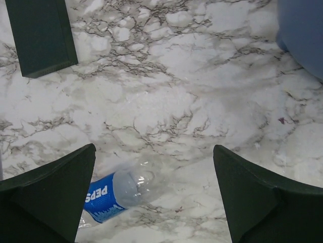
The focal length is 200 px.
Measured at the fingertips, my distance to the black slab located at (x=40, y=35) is 31.1 centimetres.
